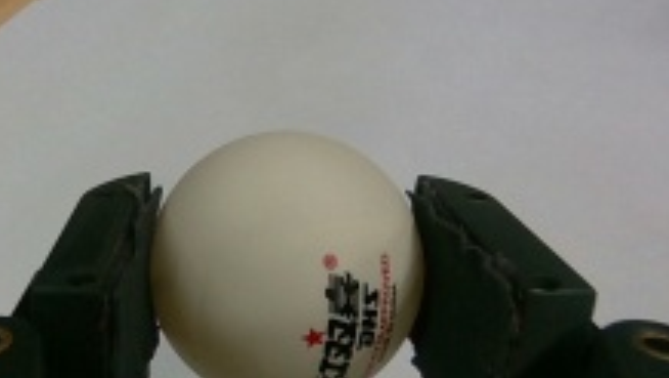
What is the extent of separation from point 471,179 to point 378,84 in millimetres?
73

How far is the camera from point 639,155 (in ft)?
1.163

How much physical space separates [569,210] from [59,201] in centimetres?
24.1

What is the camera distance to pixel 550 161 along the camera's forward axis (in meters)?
0.347

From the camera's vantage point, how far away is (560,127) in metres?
0.360

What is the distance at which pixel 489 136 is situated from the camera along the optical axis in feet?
1.157

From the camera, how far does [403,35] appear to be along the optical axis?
0.388 meters

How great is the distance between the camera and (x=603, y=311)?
0.304m

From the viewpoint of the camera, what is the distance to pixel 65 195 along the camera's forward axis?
309mm

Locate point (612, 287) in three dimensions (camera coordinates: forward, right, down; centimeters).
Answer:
(31.1, 11.9, 4.3)

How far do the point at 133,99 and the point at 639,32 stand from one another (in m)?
0.282

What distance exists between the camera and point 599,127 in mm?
362

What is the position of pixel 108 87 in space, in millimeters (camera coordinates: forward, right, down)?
(349, -122, -55)

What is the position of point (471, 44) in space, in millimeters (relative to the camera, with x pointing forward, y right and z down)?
(388, 73, -79)

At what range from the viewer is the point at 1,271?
0.283 metres

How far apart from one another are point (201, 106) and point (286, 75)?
1.98 inches
